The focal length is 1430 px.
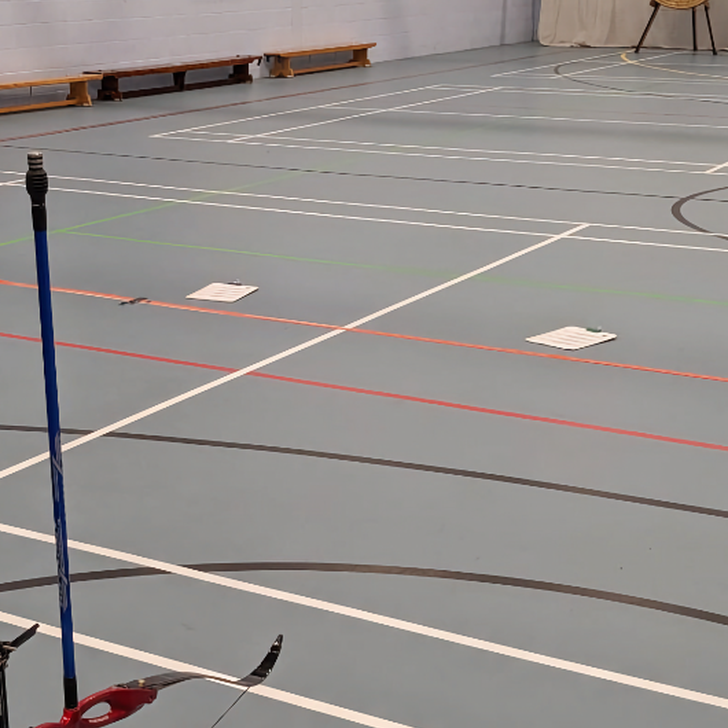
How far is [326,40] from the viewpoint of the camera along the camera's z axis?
16.9 m

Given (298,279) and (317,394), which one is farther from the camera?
(298,279)

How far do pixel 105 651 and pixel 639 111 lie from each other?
1079 centimetres

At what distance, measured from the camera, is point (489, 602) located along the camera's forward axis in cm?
333

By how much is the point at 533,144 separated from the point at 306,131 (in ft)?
6.28

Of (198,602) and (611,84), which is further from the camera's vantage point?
(611,84)

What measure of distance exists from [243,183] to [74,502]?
17.9 feet

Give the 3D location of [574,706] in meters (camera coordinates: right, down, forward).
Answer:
(0.43, 0.69, 2.84)

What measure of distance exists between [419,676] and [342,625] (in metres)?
0.30

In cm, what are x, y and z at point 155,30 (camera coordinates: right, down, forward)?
(-204, -328, 1441)

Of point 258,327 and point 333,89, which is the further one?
point 333,89

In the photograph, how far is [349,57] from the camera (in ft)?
57.5

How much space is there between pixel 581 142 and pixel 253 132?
2.62m

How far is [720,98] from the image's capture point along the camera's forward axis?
1409 centimetres

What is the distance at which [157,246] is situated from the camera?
24.0 ft

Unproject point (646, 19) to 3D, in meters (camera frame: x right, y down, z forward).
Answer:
(4.09, -4.97, 20.63)

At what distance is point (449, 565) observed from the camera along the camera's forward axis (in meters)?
3.53

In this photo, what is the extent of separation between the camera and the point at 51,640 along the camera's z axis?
10.4 ft

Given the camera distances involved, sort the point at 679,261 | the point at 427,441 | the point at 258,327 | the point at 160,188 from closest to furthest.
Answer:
the point at 427,441 < the point at 258,327 < the point at 679,261 < the point at 160,188

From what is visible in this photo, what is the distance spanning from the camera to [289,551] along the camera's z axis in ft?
11.9

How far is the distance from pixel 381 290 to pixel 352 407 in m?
1.71

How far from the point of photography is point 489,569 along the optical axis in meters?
3.51

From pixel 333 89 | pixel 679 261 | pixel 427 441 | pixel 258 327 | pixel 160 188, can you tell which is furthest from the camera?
pixel 333 89
